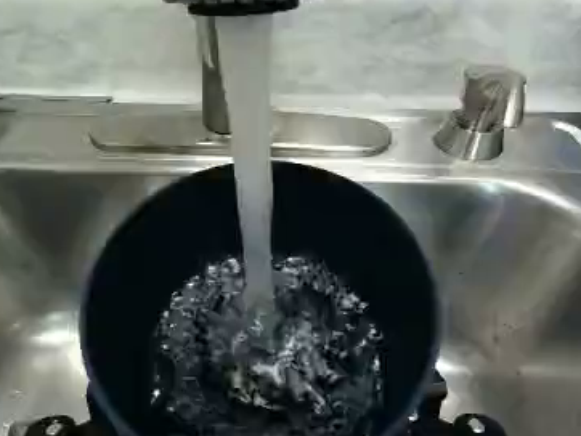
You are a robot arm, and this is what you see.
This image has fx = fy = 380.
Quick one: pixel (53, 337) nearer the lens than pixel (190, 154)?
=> No
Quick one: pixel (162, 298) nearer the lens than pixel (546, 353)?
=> Yes
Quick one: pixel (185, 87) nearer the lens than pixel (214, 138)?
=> No
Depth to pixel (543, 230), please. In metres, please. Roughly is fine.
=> 0.30
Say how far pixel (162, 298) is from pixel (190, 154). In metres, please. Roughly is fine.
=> 0.21
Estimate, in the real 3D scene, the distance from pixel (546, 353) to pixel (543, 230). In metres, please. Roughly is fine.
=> 0.10
